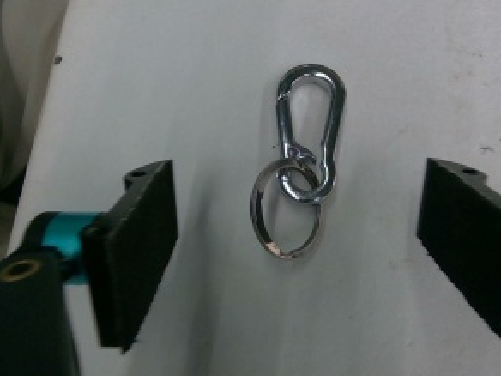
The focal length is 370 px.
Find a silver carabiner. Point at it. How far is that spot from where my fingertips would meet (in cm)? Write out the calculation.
Where the fingertips would meet: pixel (287, 198), depth ≈ 11.2 cm
Silver carabiner: pixel (307, 72), depth ≈ 12.9 cm
Forward = object depth - fingertip depth = 12.9 - 11.2 = 1.7 cm
Right of the fingertips ≈ 0.8 cm
Down from the fingertips ≈ -4.2 cm
Distance = sqrt(forward^2 + right^2 + down^2) = sqrt(1.7^2 + 0.8^2 + (-4.2)^2) = 4.6 cm
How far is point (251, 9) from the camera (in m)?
0.139
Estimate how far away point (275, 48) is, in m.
0.135
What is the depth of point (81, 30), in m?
0.136
